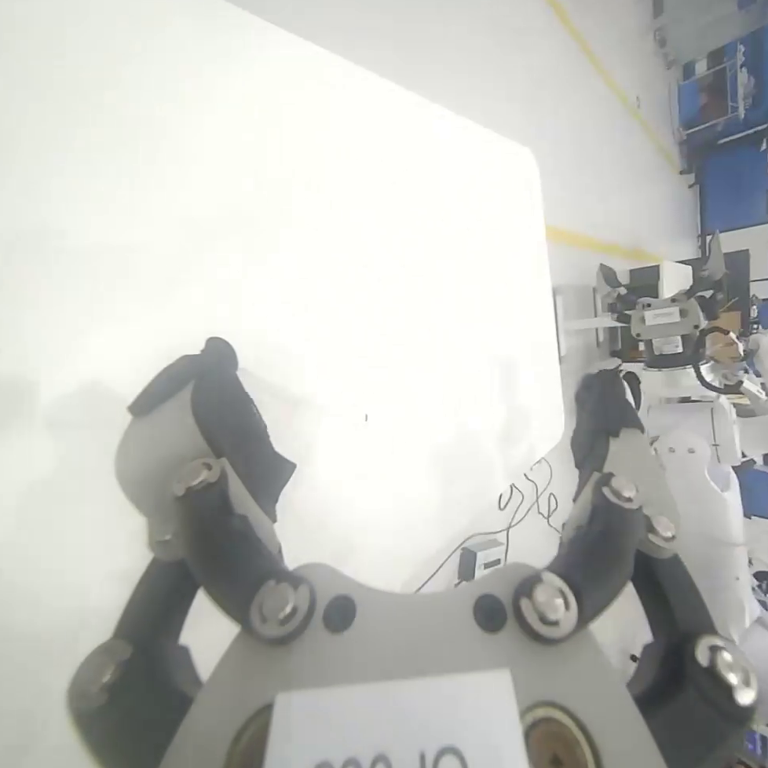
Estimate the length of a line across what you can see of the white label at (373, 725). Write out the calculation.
True size ≈ 3.4 cm
Opposite edges: (268, 725), (521, 725)
Apparent size = 521 − 268 = 253 px
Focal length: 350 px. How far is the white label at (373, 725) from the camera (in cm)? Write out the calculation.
Distance from the camera = focal length × true size / apparent size = 350 × 3.4 / 253 = 4.7 cm
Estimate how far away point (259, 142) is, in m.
0.316
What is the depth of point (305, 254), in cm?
34.5
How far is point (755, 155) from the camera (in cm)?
431.7
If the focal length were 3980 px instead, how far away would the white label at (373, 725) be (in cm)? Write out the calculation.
Distance from the camera = focal length × true size / apparent size = 3980 × 3.4 / 253 = 53.5 cm
